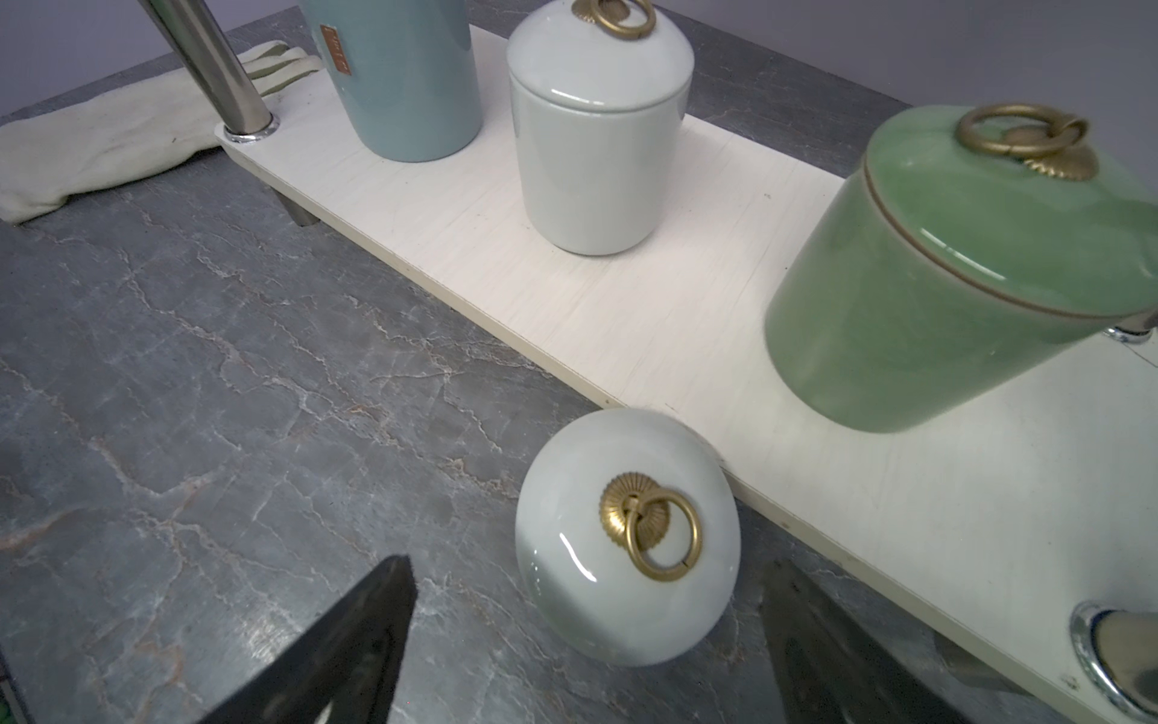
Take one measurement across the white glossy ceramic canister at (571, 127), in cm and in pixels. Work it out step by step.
True size ≈ 6.8 cm
Edges: (514, 127), (679, 127)
Apparent size = 679 − 514 = 165 px
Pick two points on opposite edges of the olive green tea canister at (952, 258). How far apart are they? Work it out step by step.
True size ≈ 8.3 cm
Edges: (886, 121), (1011, 377)
Apparent size = √((1011 − 886)² + (377 − 121)²) = 285 px
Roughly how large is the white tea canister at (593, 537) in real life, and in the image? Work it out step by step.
True size ≈ 7.3 cm
Edges: (515, 537), (739, 537)
Apparent size = 739 − 515 = 224 px
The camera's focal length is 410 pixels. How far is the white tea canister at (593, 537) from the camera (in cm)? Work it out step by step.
Distance from the camera = focal length × true size ÷ apparent size = 410 × 7.3 ÷ 224 = 13.4 cm
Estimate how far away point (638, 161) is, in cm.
16.7
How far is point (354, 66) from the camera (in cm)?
20.0
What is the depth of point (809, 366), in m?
0.162
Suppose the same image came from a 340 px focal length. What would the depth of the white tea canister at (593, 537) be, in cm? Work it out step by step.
Distance from the camera = focal length × true size ÷ apparent size = 340 × 7.3 ÷ 224 = 11.1 cm
